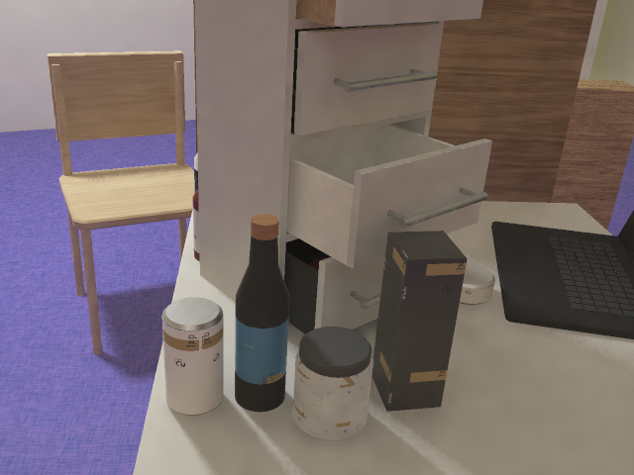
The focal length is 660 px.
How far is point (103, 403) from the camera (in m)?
1.858
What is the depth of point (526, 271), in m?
1.096
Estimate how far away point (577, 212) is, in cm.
138.2
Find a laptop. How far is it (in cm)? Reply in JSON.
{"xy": [567, 278], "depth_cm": 108.0}
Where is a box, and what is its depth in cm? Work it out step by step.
Position in the image: (417, 318)
Edges: (408, 408), (429, 231)
Apparent span = √((429 - 408)² + (408 - 231)²) = 178 px
True span ≈ 21.2 cm
Depth = focal length × true span / apparent span = 660 × 21.2 / 178 = 78.6 cm
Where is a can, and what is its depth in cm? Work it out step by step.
Position in the image: (193, 355)
Edges: (192, 297), (192, 415)
Apparent span = 415 - 297 = 118 px
True span ≈ 13.3 cm
Depth = focal length × true span / apparent span = 660 × 13.3 / 118 = 74.4 cm
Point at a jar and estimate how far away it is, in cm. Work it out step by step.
Position in the image: (332, 383)
Edges: (329, 440), (336, 327)
Apparent span = √((336 - 329)² + (440 - 327)²) = 113 px
True span ≈ 12.2 cm
Depth = focal length × true span / apparent span = 660 × 12.2 / 113 = 71.3 cm
